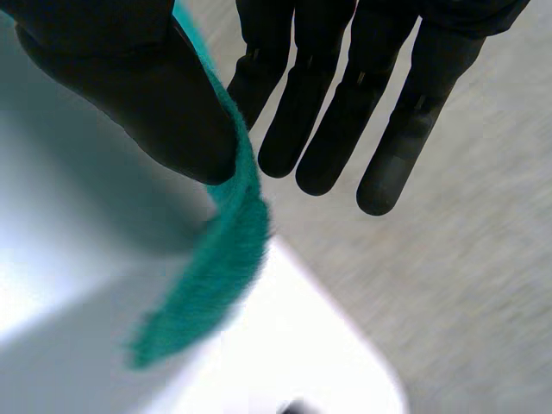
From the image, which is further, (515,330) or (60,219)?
(515,330)

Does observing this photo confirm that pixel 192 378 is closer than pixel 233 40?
Yes

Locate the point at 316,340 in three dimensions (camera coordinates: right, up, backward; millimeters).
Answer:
(58, -185, -460)

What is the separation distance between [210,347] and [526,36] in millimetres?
537

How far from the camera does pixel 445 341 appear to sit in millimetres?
537

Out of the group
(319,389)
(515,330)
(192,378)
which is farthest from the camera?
(515,330)

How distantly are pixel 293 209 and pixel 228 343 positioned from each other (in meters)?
0.285

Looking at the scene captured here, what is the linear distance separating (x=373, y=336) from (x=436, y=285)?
0.138 meters

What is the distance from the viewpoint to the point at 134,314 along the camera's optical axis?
273 millimetres

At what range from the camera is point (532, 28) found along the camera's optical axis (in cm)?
43.5

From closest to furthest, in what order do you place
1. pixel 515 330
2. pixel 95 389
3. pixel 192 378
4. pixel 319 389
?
pixel 95 389
pixel 192 378
pixel 319 389
pixel 515 330

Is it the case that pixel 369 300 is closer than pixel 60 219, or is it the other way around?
pixel 60 219

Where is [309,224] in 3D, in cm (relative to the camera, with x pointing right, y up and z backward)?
(6.1, -3.4, -57.1)

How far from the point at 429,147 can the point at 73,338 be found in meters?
0.484

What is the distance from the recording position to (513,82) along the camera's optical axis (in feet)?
1.480

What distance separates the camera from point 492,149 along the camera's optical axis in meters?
0.472

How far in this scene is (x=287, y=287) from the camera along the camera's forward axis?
1.650 ft

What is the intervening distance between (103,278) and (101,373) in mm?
76

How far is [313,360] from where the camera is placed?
421 mm

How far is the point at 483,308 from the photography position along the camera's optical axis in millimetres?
511

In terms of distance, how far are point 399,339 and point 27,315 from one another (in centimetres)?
52.5

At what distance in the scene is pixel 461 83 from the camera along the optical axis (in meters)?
0.469

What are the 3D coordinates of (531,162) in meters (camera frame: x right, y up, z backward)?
(0.354, 0.057, -0.461)
